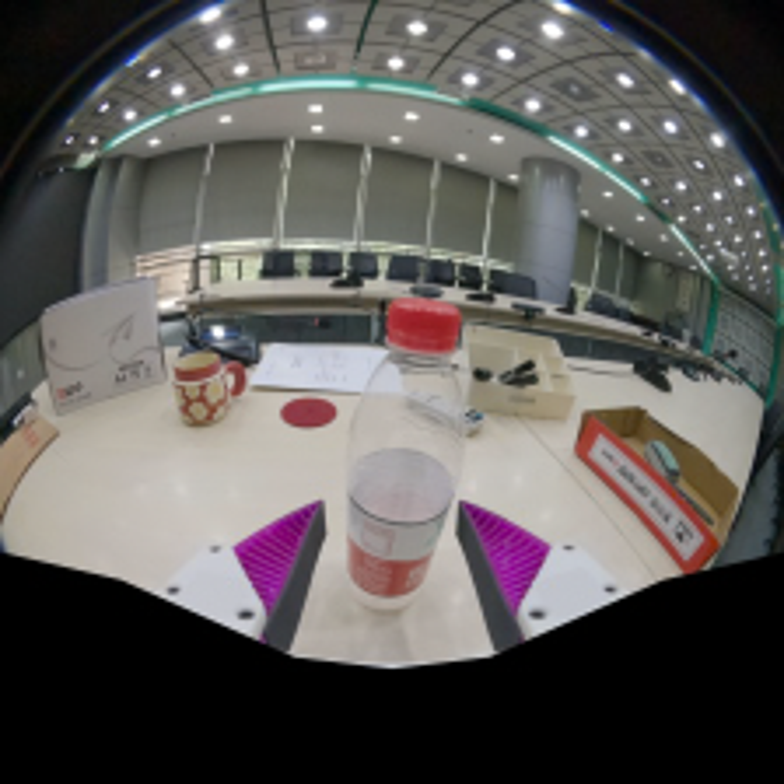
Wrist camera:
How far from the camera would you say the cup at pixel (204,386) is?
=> 37.3 centimetres
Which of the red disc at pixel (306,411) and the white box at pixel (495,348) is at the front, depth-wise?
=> the red disc
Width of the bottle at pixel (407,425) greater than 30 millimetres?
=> yes
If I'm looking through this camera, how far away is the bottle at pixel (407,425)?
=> 13.1 centimetres
